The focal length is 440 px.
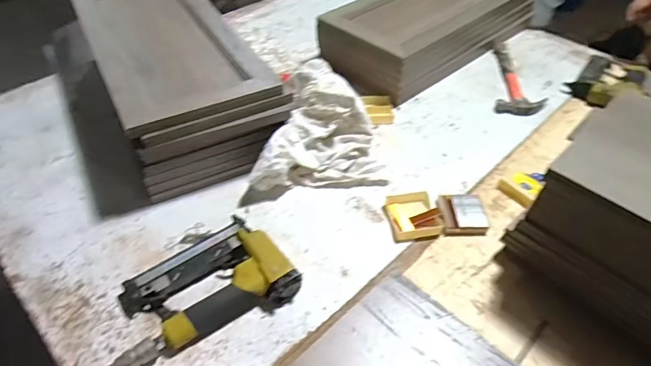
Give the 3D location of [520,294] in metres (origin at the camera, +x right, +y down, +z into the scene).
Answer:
(0.259, 0.148, 0.579)

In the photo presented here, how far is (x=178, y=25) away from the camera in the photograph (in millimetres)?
783

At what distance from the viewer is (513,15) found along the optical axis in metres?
1.04

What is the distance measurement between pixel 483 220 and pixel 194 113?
17.90 inches

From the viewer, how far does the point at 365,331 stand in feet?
1.75

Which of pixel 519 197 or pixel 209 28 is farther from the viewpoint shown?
pixel 209 28

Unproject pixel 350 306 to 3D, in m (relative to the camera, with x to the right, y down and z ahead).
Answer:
(0.032, 0.159, 0.562)

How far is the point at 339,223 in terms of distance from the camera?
0.65m

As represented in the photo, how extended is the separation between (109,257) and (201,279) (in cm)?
13.9

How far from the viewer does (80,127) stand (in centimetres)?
77.8

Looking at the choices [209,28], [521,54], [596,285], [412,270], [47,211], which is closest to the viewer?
[596,285]

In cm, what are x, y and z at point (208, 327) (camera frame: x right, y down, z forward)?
(-14.0, 17.2, 51.9)

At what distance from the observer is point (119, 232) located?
24.98 inches

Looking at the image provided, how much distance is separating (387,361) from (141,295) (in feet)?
1.02

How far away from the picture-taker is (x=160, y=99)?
0.63m

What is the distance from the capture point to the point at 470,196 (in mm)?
685

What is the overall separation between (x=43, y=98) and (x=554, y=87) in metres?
1.03

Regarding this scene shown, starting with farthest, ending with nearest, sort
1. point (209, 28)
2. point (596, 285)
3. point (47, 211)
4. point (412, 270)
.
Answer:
point (209, 28) > point (47, 211) > point (412, 270) > point (596, 285)

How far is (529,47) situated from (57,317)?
105.9 cm

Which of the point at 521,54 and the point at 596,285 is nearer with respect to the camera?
the point at 596,285

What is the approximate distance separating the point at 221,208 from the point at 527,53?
0.79 meters

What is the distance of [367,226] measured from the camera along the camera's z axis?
0.65 metres
